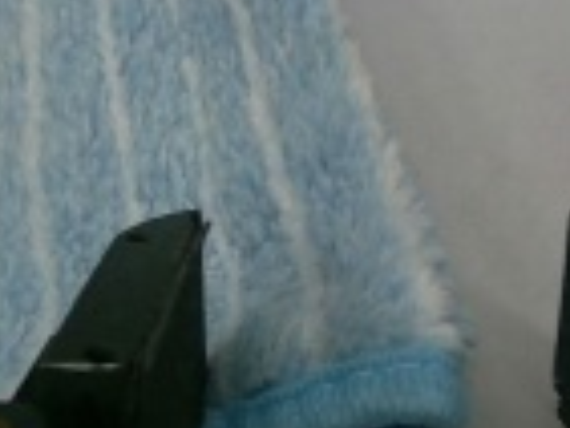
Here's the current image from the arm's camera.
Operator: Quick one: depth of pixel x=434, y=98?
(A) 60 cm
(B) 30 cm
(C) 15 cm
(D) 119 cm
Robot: C
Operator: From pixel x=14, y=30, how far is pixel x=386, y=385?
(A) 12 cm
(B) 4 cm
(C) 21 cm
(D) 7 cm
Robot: A
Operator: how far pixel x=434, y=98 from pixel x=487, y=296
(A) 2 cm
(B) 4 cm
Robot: B
